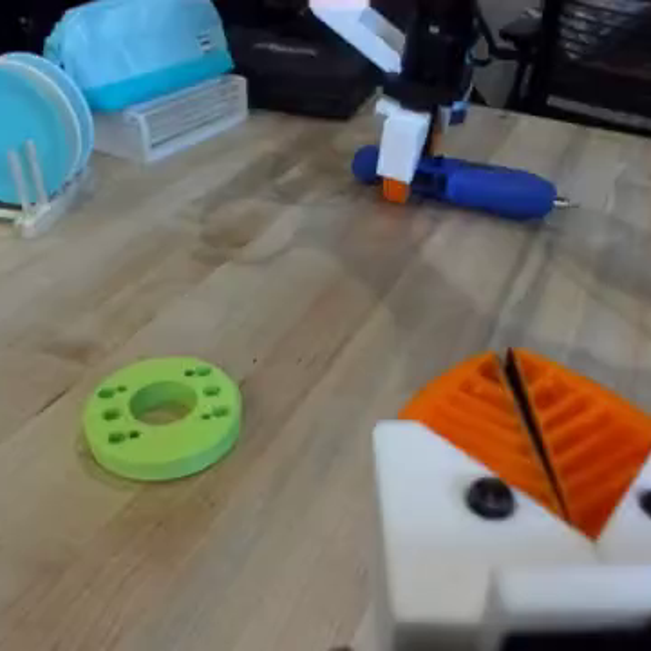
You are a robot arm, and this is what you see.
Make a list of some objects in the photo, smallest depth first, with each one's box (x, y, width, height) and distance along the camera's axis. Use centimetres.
- green plastic ring: [83, 358, 159, 123], 40.1 cm
- light blue plate: [2, 52, 92, 122], 59.9 cm
- light blue plastic pack: [45, 0, 188, 112], 67.9 cm
- white dish rack: [94, 74, 154, 89], 71.4 cm

